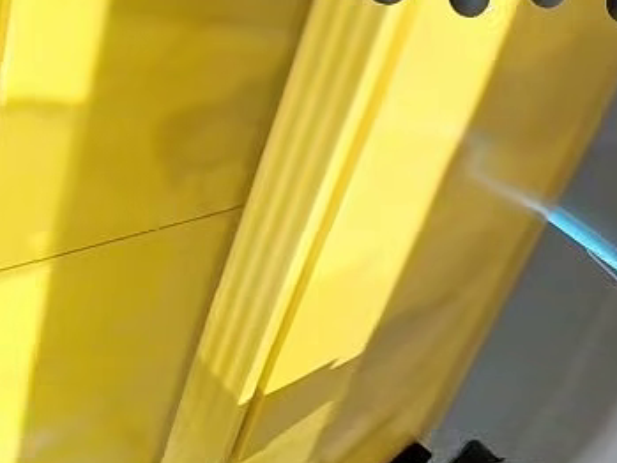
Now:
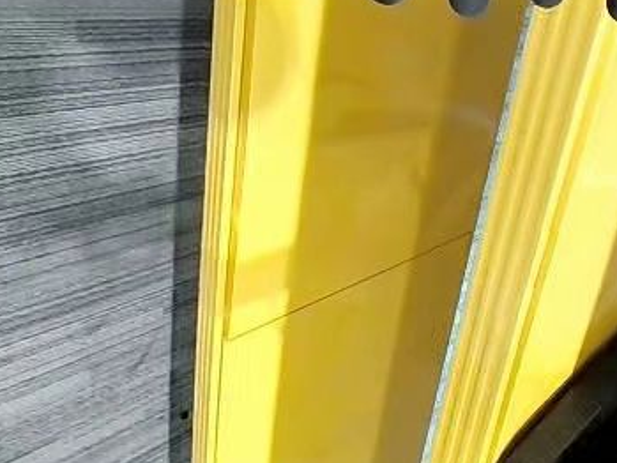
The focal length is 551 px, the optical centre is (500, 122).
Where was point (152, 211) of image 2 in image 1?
out of view
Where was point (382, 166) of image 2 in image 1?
[201, 97]
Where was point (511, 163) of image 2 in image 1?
[301, 100]
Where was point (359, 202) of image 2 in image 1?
[166, 133]
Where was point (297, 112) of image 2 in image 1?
[84, 14]
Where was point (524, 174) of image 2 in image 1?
[313, 114]
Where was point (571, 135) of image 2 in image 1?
[369, 75]
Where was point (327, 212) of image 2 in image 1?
[121, 141]
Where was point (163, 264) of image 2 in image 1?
out of view
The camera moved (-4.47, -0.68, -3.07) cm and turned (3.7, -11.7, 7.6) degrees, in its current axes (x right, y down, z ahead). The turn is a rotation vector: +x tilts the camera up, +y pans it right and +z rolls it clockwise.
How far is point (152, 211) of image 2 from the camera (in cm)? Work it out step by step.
Match in image 1: out of view, so can't triangulate
Estimated depth ≈ 62.3 cm
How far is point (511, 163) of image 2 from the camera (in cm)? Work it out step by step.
Match in image 1: (301, 100)
Lens distortion: small
Without the rotation = (301, 100) rotated by (-3.7, 11.7, -7.6) degrees = (422, 154)
Shift in x = 422 − 511 = -89 px
Pixels from centre = 422 − 500 = -78 px
Depth = (focal length × move right − pixels from centre × move ahead) ÷ shift = (551 × (-4.47) − (-78) × (-3.07)) ÷ (-89) = (-2462.97 − 239.46) ÷ (-89) = -2702.43 ÷ (-89) = 30.4 cm
